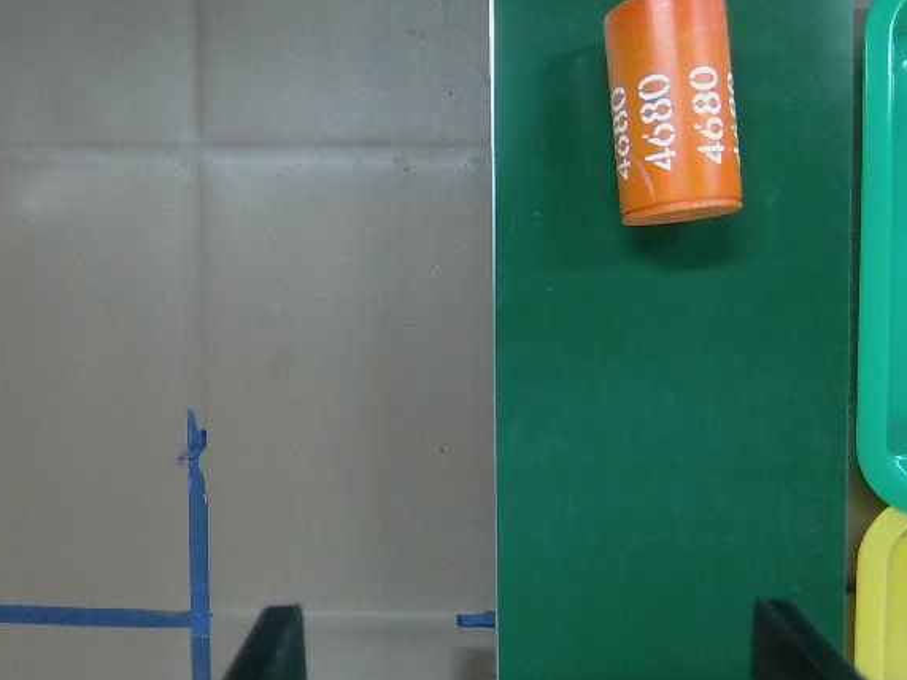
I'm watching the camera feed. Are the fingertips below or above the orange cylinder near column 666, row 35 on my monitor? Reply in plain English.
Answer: In the photo, the fingertips are below the orange cylinder near column 666, row 35.
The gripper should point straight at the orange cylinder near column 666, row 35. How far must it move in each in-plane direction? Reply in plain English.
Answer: 2.4 inches right and 6.5 inches up in the end effector's frame.
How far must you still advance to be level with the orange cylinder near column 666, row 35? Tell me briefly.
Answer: 4.9 inches.
